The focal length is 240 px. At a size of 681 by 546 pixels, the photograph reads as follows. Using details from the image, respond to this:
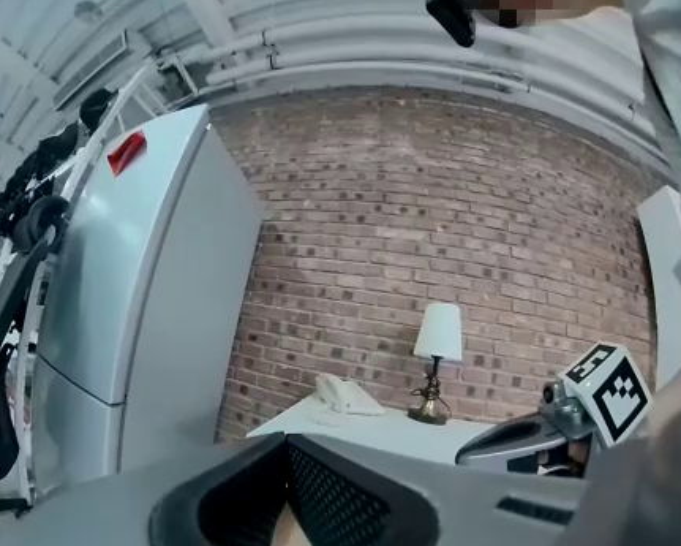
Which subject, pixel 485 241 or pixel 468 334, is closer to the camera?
pixel 468 334

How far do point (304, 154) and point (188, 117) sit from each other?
743mm

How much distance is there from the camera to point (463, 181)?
1118mm

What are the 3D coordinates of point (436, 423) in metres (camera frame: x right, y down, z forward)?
(0.323, 0.446, 0.654)

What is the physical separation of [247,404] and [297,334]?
369mm

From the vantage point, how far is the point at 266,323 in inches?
37.28

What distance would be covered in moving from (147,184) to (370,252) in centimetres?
82.3

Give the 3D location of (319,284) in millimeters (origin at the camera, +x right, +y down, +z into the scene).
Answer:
(-83, 44, 991)

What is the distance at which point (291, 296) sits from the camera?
3.218ft

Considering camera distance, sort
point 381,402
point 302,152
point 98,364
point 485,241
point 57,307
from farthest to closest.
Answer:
point 302,152, point 485,241, point 381,402, point 57,307, point 98,364

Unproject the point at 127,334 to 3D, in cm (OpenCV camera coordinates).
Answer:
(-45.0, 11.7, 36.7)

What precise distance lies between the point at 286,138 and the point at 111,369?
139.5cm

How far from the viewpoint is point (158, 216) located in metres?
0.455

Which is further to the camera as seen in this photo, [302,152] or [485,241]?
[302,152]

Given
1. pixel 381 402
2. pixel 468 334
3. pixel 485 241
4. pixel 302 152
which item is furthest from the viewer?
pixel 302 152

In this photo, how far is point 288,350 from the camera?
2.963 ft

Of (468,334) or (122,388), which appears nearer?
(122,388)

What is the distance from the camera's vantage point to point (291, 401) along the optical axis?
2.730ft

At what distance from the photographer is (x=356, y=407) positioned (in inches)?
23.75

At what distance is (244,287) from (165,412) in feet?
1.865

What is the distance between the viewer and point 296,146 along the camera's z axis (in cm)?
127.3

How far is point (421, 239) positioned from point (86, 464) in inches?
52.99

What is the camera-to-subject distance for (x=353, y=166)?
1.185m
